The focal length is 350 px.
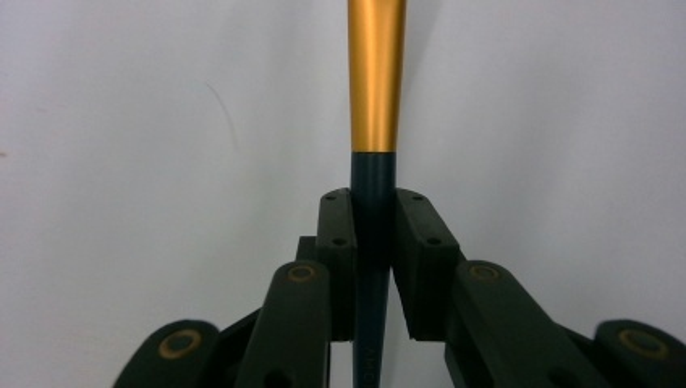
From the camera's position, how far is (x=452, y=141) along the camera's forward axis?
14.9cm

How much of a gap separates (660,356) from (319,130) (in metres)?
0.12

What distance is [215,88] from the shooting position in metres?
0.15

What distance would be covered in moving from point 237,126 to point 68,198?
0.08 metres

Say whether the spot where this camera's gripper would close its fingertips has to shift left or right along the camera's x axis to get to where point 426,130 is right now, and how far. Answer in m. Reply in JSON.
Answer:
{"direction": "right", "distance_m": 0.026}

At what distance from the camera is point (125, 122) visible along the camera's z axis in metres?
0.15

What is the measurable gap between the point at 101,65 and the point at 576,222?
21.4cm

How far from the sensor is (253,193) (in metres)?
0.15

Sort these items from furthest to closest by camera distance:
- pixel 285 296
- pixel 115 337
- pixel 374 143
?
pixel 115 337, pixel 374 143, pixel 285 296

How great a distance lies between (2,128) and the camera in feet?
0.49

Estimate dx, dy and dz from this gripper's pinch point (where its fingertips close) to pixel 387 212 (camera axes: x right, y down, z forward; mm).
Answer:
(2, -3, -20)

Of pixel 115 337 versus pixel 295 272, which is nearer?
pixel 295 272

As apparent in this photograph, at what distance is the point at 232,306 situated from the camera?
14.8 cm

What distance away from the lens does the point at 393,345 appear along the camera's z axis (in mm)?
148

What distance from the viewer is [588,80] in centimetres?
14.9

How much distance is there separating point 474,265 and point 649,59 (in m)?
0.15

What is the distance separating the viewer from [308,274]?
6.9 centimetres

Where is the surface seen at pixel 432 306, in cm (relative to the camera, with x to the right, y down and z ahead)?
(1.9, 2.4, 7.5)

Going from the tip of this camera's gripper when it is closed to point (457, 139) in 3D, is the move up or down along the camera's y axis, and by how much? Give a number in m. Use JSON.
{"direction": "up", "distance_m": 0.031}

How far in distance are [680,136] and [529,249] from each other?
0.08 m

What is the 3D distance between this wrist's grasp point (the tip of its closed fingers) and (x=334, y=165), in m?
0.04

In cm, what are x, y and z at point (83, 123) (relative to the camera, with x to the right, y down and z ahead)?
(-11.1, -3.0, 14.9)

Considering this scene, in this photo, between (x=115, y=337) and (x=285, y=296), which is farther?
(x=115, y=337)

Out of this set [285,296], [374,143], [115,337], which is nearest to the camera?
[285,296]

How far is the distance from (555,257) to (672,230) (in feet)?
0.17

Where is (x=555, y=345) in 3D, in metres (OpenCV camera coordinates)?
(0.031, 0.022, 0.050)

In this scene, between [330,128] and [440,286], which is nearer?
[440,286]
